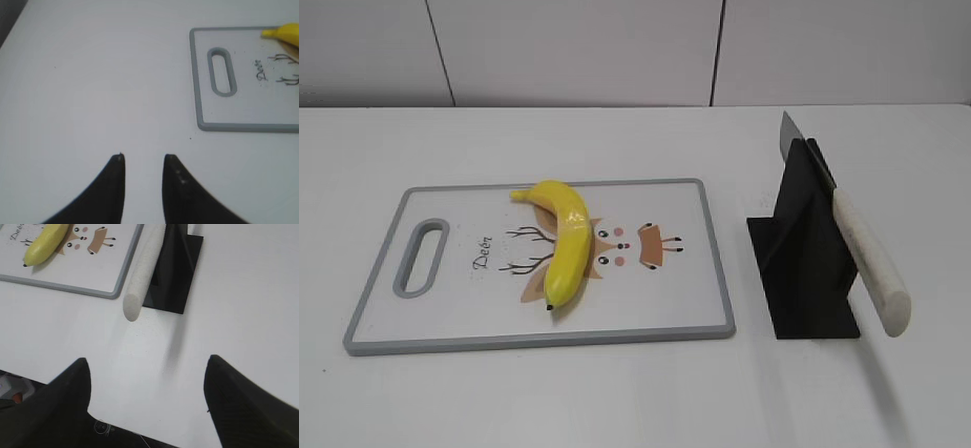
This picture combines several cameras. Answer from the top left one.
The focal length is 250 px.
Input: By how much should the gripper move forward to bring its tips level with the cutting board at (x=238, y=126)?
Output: 23.7 cm
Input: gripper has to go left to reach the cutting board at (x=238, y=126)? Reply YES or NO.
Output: NO
